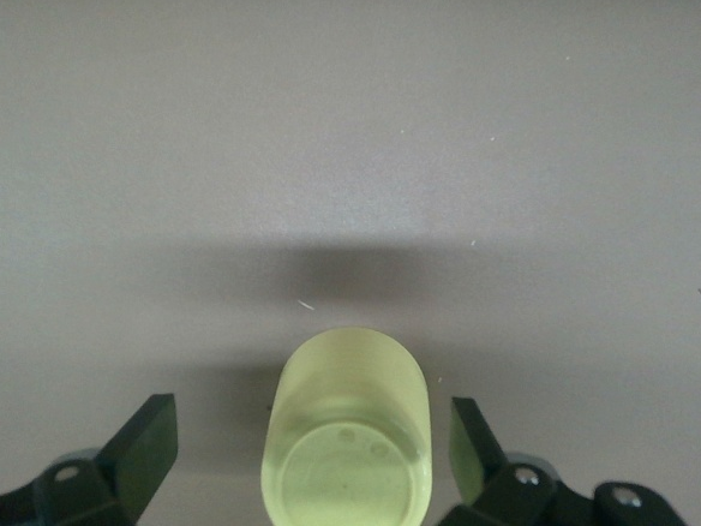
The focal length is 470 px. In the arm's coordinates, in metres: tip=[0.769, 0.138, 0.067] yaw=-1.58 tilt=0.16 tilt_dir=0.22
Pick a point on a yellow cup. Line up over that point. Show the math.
Yellow cup: pixel (349, 430)
Spot straight below the gripper: (318, 408)
Gap right in the image ~ 0.011 m
Gap up in the image ~ 0.000 m
Image right, in the arm's axes = (cos(yaw), sin(yaw)) = (cos(-1.58), sin(-1.58)) = (-0.009, -1.000)
Image up, in the arm's axes = (-sin(yaw), cos(yaw)) = (1.000, -0.009)
Move = gap right * image right + gap up * image up = 0.011 * (-0.009, -1.000) + 0.000 * (1.000, -0.009) = (0.000, -0.011) m
Goal = tip + move = (0.769, 0.138) + (0.000, -0.011) = (0.769, 0.127) m
Distance to move = sqrt(0.000**2 + (-0.011)**2) = 0.011 m
Already lined up (within 0.02 m)? 0.011 < 0.02, so yes
